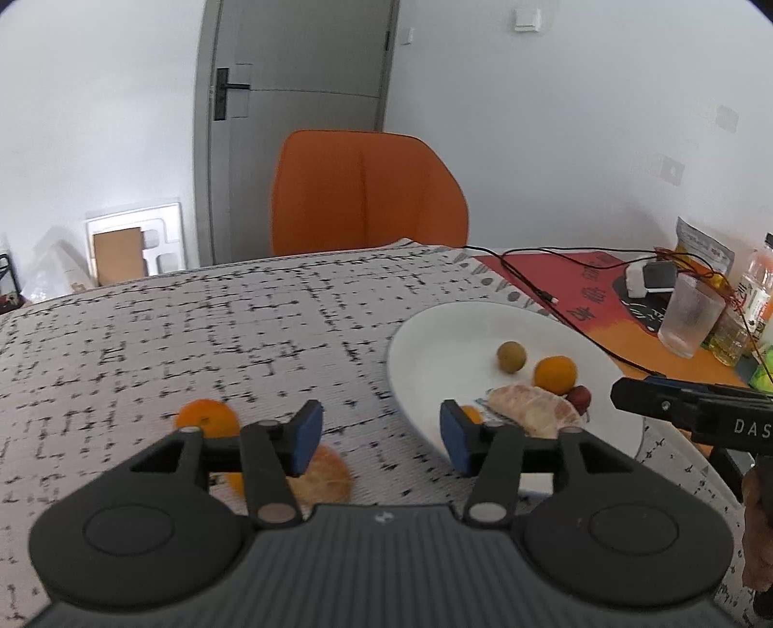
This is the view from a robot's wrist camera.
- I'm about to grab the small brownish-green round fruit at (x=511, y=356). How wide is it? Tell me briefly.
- Approximately 2.6 cm.
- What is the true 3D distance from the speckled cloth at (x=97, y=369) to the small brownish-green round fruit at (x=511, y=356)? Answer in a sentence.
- It's about 35.5 cm.
